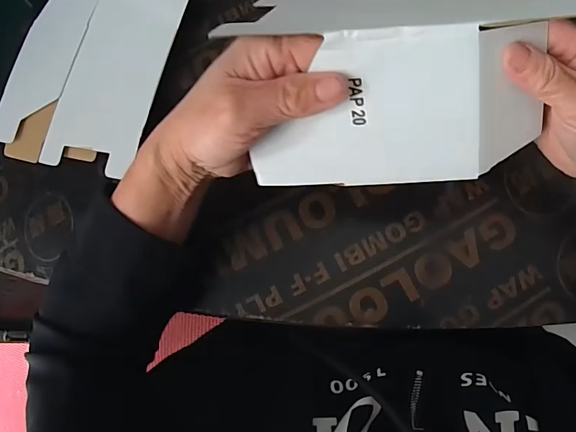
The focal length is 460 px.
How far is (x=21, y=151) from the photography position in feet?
1.261

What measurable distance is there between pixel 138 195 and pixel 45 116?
197 mm

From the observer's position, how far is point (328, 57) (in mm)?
225

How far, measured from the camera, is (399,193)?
1.118ft

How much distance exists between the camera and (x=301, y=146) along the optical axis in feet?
0.852

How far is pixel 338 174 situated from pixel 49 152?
10.91 inches

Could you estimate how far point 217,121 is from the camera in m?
0.233

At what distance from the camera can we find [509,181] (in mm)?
325

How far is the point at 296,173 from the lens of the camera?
0.271 metres

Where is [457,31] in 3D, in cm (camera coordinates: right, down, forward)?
(8.4, -9.2, 20.3)

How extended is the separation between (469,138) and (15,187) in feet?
1.324

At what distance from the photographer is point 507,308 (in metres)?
0.308

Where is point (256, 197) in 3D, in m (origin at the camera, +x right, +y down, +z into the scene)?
(-0.025, -0.014, 0.357)

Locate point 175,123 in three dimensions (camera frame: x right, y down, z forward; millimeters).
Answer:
(-64, -50, 248)

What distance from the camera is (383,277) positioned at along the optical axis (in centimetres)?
33.1
